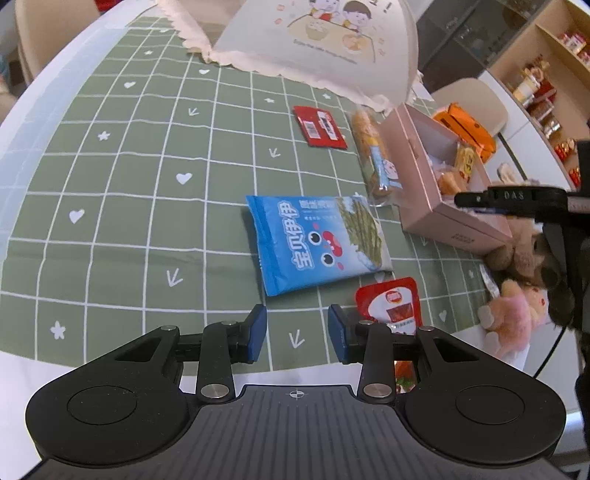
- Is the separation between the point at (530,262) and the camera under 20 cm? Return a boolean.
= False
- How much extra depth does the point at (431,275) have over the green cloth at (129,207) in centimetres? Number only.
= 10.8
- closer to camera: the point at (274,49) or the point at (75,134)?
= point at (75,134)
